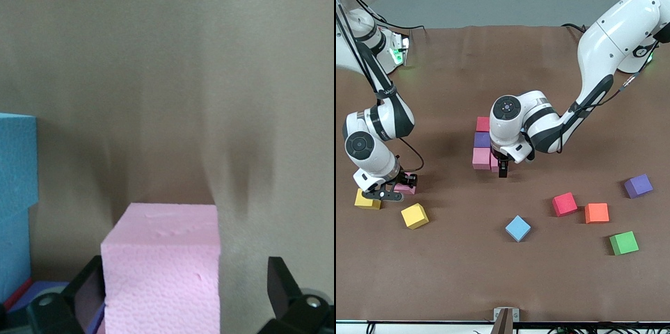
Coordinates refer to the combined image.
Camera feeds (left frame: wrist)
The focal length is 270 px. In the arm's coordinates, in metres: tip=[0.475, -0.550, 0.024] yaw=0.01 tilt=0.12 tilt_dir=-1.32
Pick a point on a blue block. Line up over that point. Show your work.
Blue block: at (5, 188)
Where the gripper would land: (188, 271)
Error right in the picture ≈ -0.101 m
Error up in the picture ≈ 0.055 m
Picture right, in the arm's axes = (cos(yaw), sin(yaw)) = (cos(0.01), sin(0.01)) = (1.000, 0.010)
Picture up, in the arm's axes = (-sin(yaw), cos(yaw)) = (-0.010, 1.000)
Move = error right × picture right + error up × picture up = -0.101 × (1.000, 0.010) + 0.055 × (-0.010, 1.000) = (-0.102, 0.054) m
New position = tip + move = (0.475, -0.550) + (-0.102, 0.054) = (0.373, -0.496) m
Distance to move = √((-0.102)² + 0.054²) = 0.115 m
Lined up before moving (within 0.02 m)? 0.115 ≥ 0.02, so no
